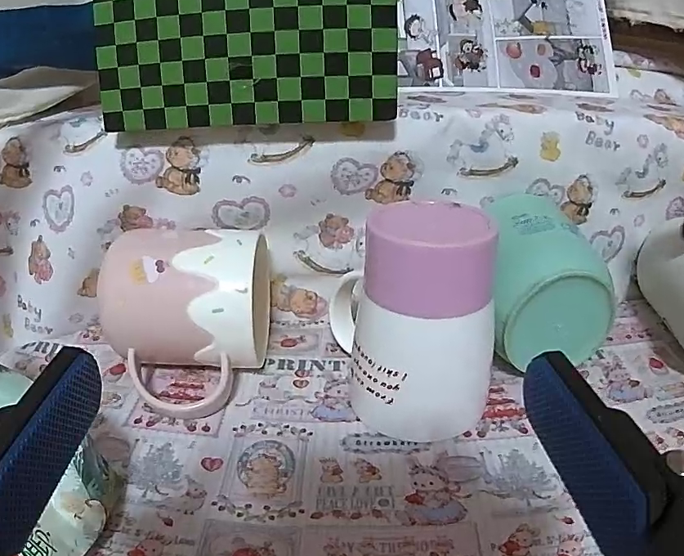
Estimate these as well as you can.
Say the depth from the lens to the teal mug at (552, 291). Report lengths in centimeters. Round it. About 25 centimeters
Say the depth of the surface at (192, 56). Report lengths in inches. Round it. About 10 inches
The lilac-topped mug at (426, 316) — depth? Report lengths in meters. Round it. About 0.22 meters
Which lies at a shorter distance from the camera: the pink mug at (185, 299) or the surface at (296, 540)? The surface at (296, 540)
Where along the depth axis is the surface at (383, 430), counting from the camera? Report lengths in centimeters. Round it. About 25 centimeters
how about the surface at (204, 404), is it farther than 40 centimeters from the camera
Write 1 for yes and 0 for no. 0
